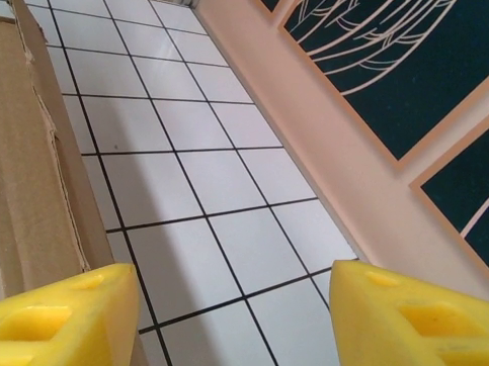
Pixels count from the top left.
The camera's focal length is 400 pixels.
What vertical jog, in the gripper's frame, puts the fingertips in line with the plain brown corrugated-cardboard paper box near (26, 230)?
4.8 cm down
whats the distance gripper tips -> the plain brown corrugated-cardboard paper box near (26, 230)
12.9 cm
